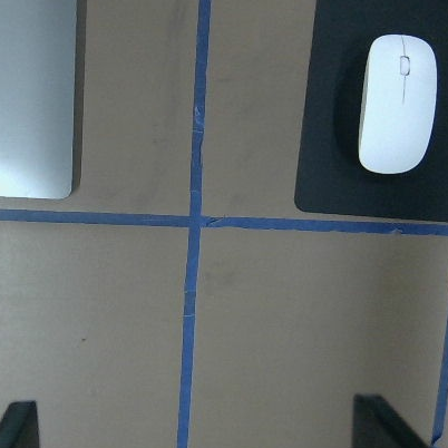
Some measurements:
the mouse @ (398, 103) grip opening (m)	0.060
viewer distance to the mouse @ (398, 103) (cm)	41.2
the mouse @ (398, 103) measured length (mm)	110
